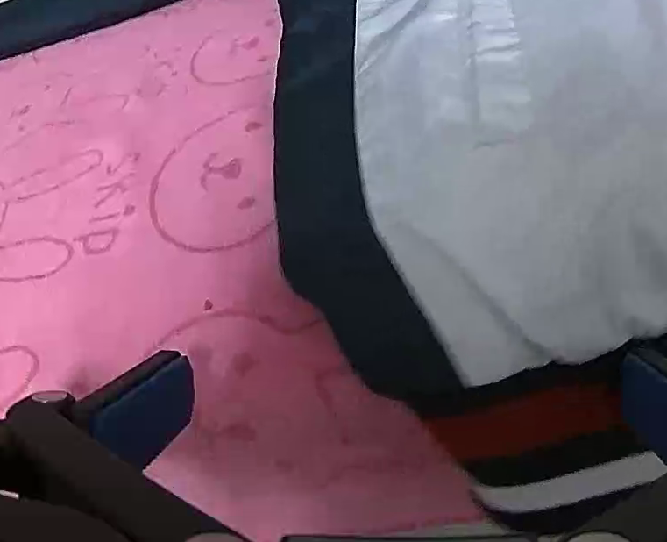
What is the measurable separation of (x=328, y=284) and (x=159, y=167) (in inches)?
4.22

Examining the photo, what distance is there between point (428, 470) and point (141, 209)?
0.134m

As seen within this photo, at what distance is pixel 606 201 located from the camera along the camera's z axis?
0.140m

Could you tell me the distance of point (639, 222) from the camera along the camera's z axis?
0.136 m

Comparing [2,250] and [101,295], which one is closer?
[101,295]

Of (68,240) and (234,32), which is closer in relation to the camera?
(68,240)

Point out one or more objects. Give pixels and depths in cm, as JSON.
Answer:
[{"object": "pink blanket", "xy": [0, 194], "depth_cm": 25.1}]

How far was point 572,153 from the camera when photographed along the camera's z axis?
151 millimetres

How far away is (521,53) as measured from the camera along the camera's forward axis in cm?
19.1

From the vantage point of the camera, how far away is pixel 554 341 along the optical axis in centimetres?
13.2

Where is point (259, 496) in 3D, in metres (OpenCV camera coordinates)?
(-0.017, 0.051, 0.142)

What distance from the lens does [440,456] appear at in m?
0.139

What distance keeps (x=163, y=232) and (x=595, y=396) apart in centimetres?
13.9

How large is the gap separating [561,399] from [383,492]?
0.043 metres

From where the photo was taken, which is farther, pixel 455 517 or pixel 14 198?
pixel 14 198

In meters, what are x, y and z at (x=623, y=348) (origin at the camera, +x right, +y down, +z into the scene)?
(0.062, 0.018, 0.131)

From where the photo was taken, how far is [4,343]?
0.612 feet

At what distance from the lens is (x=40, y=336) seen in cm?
18.5
